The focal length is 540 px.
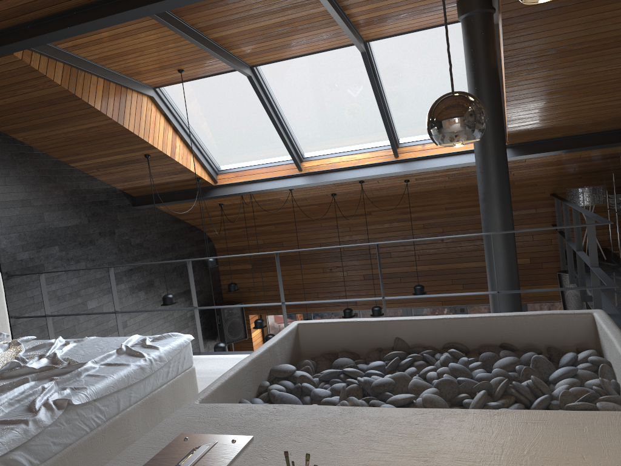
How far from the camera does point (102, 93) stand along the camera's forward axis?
18.5 feet

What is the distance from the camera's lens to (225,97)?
6578mm

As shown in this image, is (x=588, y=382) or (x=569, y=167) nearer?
(x=588, y=382)

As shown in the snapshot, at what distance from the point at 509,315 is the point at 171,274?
6.74 meters

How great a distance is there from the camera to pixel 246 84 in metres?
6.37

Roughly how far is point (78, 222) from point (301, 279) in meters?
4.09

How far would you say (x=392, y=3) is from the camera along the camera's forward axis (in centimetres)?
476

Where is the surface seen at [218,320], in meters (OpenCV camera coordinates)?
(-1.67, 1.60, 9.78)

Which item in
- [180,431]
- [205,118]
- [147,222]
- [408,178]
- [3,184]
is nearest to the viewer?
[180,431]

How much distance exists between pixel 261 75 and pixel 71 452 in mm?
4726

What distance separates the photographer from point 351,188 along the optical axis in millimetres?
7761

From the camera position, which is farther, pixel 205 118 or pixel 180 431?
pixel 205 118

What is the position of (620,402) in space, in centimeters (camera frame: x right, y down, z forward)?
(123, 68, 213)

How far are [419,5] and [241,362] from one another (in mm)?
3663

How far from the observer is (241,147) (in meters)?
7.30

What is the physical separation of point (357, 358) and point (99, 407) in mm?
1498

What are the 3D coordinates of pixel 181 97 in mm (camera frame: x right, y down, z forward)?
(-1599, -1661, 6675)

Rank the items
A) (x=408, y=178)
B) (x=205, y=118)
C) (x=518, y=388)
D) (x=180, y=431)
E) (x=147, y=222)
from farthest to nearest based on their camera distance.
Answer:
(x=147, y=222), (x=408, y=178), (x=205, y=118), (x=518, y=388), (x=180, y=431)

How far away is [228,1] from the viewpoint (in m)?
4.45

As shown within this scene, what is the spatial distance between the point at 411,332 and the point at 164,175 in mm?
5016

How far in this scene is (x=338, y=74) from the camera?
609cm

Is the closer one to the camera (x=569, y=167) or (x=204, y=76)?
(x=204, y=76)

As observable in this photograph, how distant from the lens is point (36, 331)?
20.4ft
